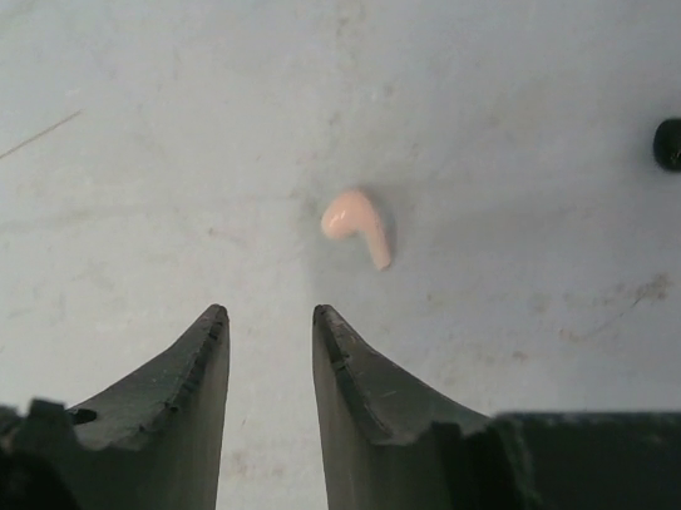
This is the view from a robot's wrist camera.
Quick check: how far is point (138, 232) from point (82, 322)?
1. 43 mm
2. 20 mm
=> 1
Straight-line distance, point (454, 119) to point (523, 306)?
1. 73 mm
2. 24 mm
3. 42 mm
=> 1
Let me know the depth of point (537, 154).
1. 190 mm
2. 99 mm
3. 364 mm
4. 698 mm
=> 1
